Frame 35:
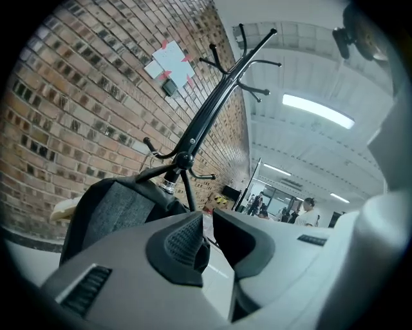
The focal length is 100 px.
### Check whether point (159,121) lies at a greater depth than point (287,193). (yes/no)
no

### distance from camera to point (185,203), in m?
1.18 meters

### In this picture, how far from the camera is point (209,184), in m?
1.53 meters

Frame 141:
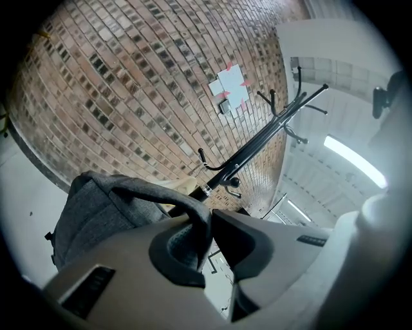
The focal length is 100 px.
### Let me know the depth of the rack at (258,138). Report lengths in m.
0.32 meters

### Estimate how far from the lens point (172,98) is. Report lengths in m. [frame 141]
0.48 meters

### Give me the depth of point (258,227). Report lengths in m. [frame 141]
0.06 meters

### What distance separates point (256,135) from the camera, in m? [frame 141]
0.32 meters

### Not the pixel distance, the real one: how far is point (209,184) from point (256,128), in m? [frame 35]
2.09 meters

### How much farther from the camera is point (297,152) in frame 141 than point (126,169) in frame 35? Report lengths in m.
1.22 meters

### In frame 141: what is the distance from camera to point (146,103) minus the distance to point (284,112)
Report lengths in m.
0.13 meters

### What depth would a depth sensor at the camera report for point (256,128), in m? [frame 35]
2.45 meters

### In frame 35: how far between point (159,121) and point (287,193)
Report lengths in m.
5.11 meters

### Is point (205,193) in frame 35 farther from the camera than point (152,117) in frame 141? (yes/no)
yes

